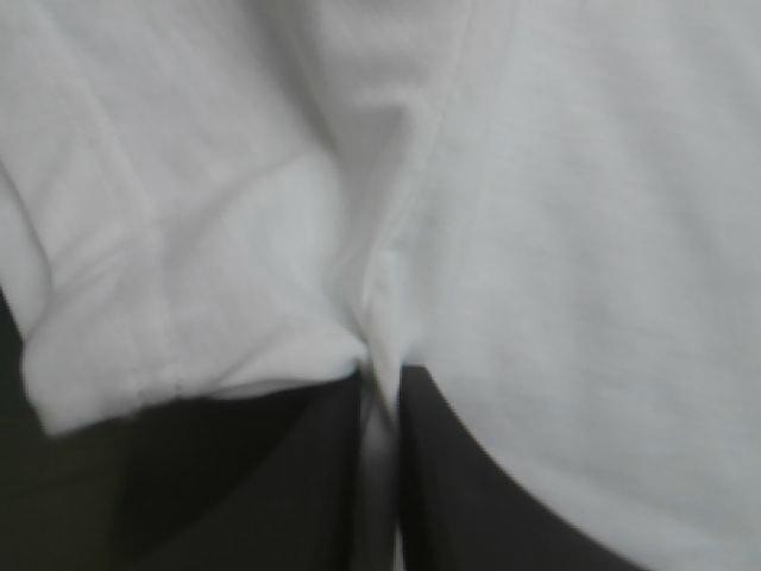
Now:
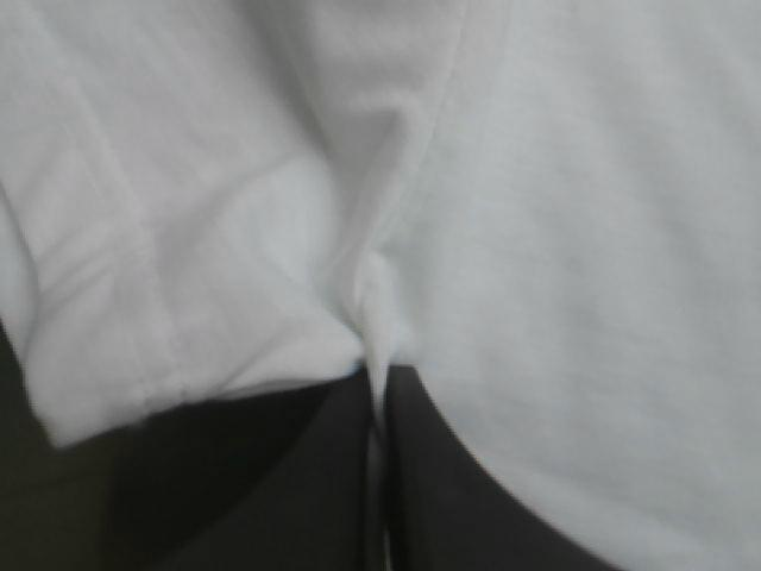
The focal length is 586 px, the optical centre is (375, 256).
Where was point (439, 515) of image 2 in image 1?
on the gripper
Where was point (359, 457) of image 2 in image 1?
on the gripper
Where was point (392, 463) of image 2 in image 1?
[407, 461]
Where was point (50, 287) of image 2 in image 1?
[48, 278]
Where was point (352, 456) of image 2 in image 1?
on the gripper
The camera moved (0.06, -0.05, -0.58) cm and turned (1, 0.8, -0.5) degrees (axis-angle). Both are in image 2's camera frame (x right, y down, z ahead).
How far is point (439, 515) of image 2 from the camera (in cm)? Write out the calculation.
In image 1: it moves with the camera, so can't triangulate
Depth ~ 6.9 cm
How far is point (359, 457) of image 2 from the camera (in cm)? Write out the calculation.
In image 1: it moves with the camera, so can't triangulate
Depth ~ 8.6 cm
